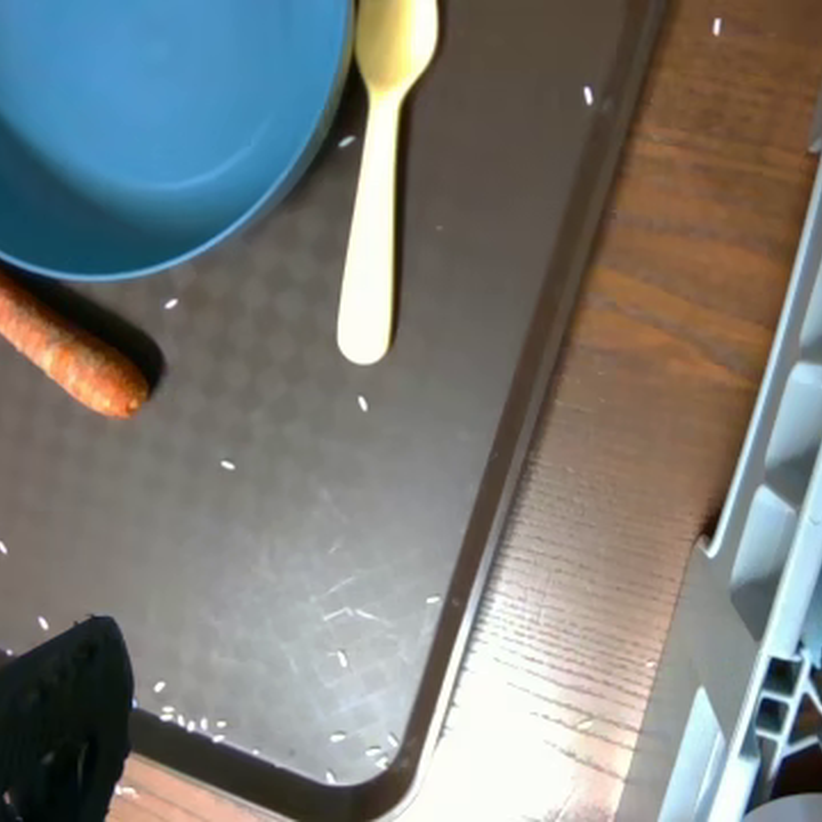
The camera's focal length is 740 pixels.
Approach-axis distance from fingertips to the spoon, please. 10 inches.
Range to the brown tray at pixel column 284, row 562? 13 inches.
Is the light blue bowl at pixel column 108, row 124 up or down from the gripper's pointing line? Move up.
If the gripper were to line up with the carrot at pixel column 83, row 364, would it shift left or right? Left.
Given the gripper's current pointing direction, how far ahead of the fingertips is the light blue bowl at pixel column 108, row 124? 11 inches.
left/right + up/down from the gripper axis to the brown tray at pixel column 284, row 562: You'd move 3 inches to the left and 5 inches down.
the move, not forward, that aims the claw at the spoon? Left 1 inch, then up 3 inches.
